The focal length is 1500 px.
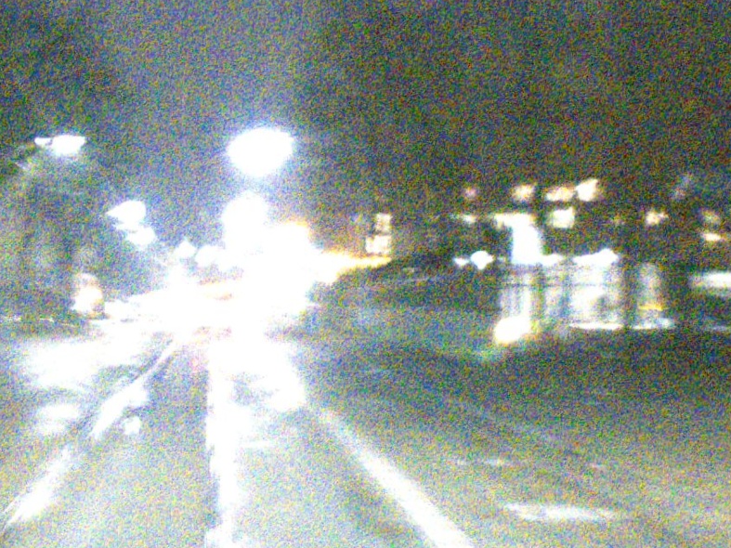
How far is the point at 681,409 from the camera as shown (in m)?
22.5

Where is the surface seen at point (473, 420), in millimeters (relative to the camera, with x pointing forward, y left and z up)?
(20310, -1435, -1874)

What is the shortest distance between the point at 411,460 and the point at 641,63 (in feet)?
144

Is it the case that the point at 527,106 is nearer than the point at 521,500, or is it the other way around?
the point at 521,500

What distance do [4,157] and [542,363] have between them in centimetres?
2571

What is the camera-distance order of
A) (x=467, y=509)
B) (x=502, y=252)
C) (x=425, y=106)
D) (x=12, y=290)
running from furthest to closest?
1. (x=12, y=290)
2. (x=425, y=106)
3. (x=502, y=252)
4. (x=467, y=509)

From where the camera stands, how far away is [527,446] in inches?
657

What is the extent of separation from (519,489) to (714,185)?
34.0ft

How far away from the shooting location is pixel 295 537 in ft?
32.8

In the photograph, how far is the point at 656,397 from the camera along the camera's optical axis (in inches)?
940

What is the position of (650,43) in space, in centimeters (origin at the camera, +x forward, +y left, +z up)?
(5716, -1064, 823)

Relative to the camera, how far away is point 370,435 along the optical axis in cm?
1733

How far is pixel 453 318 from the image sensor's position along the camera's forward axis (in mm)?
42177

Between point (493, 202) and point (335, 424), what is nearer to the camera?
point (335, 424)

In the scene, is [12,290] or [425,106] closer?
[425,106]

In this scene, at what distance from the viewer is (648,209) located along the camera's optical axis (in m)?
56.5

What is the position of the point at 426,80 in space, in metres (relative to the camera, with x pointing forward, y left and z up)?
(50.53, -2.04, 6.18)

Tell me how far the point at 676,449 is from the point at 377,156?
133 ft

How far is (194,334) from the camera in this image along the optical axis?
228 feet

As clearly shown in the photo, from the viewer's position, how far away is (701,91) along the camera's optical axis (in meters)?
56.4

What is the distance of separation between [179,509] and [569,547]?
3035 millimetres

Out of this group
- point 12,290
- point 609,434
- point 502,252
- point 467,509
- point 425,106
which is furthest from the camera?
point 12,290

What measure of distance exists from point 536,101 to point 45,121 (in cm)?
2727
